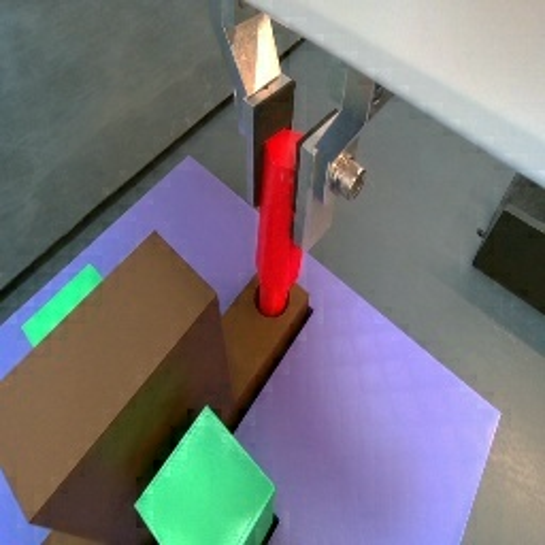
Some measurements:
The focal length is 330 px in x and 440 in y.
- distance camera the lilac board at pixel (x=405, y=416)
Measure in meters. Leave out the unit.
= 0.161
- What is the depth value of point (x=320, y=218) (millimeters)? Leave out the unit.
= 139
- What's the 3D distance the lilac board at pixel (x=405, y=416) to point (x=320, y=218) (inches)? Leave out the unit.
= 3.4
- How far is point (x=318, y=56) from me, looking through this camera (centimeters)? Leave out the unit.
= 41.8
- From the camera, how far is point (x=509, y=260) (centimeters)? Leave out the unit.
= 24.6
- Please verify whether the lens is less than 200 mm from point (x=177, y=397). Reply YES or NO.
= YES
